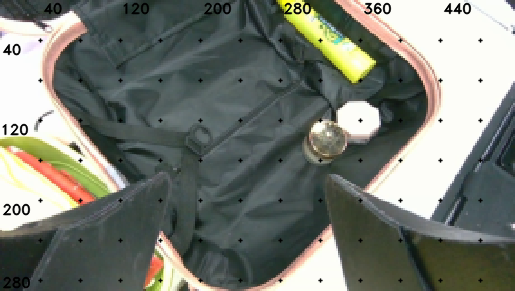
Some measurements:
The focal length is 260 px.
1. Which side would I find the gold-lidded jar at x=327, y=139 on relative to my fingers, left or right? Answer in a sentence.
That's right.
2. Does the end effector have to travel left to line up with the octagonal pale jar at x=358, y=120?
no
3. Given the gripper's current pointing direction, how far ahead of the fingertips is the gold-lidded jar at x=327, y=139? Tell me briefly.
Close to 169 millimetres.
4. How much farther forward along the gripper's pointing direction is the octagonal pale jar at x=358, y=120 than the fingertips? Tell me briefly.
The octagonal pale jar at x=358, y=120: 212 millimetres.
